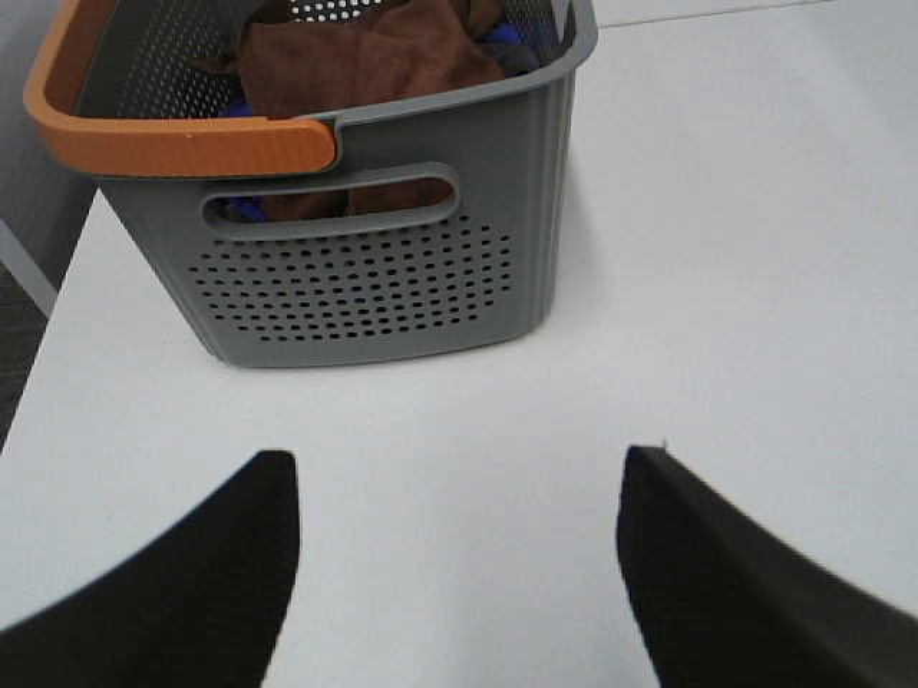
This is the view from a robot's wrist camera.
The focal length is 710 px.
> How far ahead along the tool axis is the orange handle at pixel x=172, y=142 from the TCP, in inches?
7.9 in
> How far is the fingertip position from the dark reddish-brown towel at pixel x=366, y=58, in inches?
13.7 in
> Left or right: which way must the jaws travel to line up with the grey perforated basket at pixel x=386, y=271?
left
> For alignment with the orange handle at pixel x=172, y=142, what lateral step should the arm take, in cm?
left: 11.4 cm
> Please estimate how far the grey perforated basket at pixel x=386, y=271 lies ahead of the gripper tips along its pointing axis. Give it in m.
0.256 m
